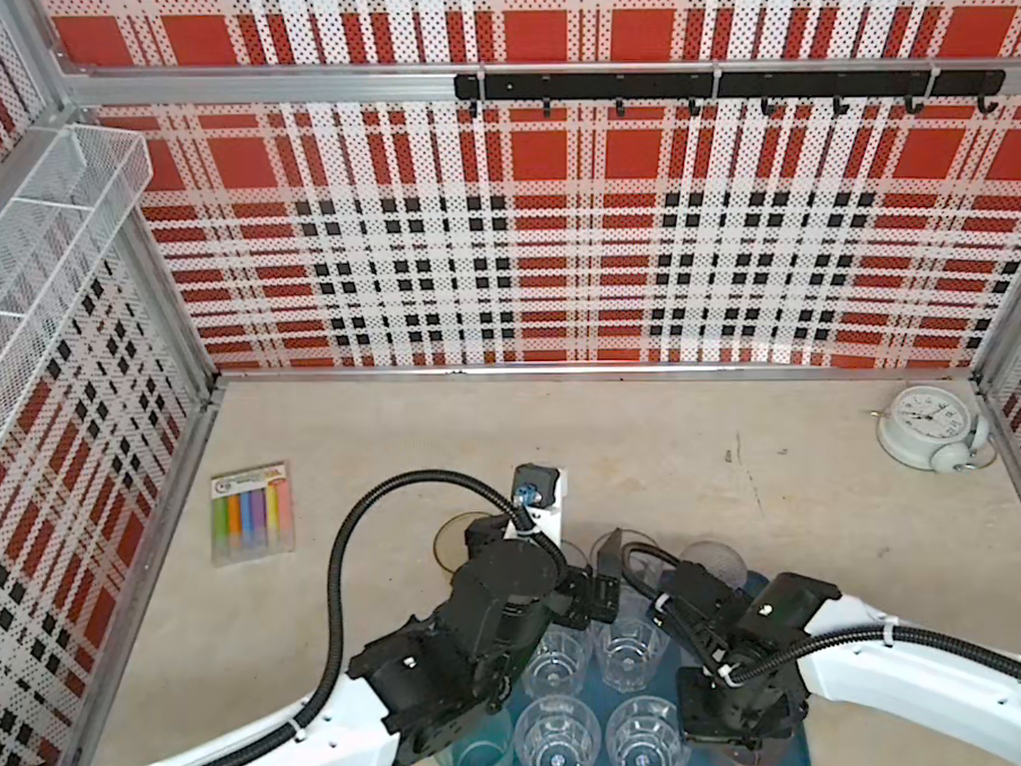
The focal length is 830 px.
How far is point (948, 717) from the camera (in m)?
0.511
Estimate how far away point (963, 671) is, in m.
0.505
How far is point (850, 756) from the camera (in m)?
0.874
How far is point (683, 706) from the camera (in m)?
0.744
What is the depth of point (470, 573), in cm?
56.4
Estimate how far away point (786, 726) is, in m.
0.740
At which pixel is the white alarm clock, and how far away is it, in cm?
(926, 425), 111.3 cm
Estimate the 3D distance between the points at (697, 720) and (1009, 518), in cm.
58.5
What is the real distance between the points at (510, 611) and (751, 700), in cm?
24.1
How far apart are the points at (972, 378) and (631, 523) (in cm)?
60.1
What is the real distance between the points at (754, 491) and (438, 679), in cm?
62.9
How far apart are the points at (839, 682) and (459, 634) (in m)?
0.263
